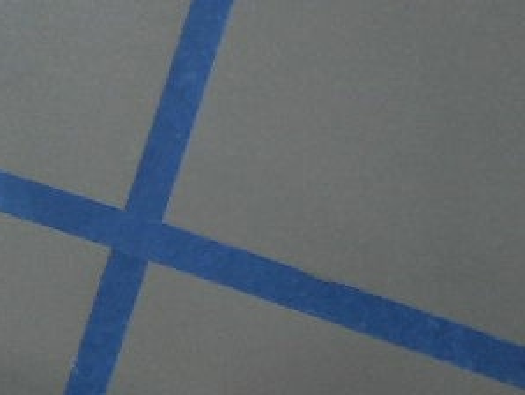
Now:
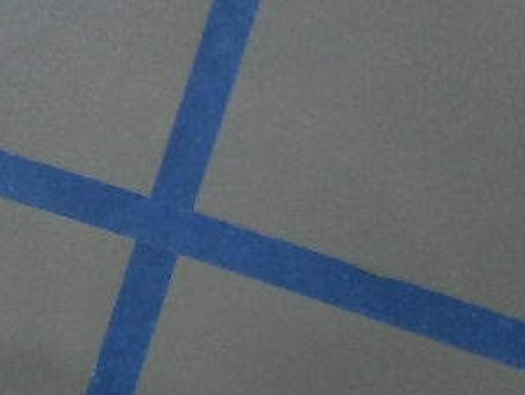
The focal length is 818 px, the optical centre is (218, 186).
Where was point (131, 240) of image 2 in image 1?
[107, 248]
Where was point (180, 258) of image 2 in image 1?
[151, 264]
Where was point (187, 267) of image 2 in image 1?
[157, 272]
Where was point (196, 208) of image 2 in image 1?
[164, 220]
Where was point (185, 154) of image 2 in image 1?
[155, 172]
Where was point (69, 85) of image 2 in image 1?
[53, 111]
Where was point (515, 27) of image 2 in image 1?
[443, 63]
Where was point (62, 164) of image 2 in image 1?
[46, 181]
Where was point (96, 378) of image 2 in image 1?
[75, 369]
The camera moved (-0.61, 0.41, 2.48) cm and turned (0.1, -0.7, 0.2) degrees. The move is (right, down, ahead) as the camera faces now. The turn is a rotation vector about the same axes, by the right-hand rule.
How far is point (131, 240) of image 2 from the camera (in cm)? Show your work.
Same point in image 1: (107, 248)
Lens distortion: small
Without the rotation = (107, 248) rotated by (-0.1, 0.7, -0.2) degrees = (117, 250)
Shift in x = 117 - 131 = -14 px
Pixels from centre = 117 - 218 = -101 px
Depth = (focal length * move right - pixels from centre * move ahead) / shift = (818 * (-0.61) - (-101) * 2.48) / (-14) = (-498.98 - (-250.48)) / (-14) = -248.5 / (-14) = 17.8 cm
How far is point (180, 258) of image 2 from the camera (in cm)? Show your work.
Same point in image 1: (151, 264)
Lens distortion: small
Without the rotation = (151, 264) rotated by (-0.1, 0.7, -0.2) degrees = (161, 266)
Shift in x = 161 - 180 = -19 px
Pixels from centre = 161 - 218 = -57 px
Depth = (focal length * move right - pixels from centre * move ahead) / shift = (818 * (-0.61) - (-57) * 2.48) / (-19) = (-498.98 - (-141.36)) / (-19) = -357.62 / (-19) = 18.8 cm
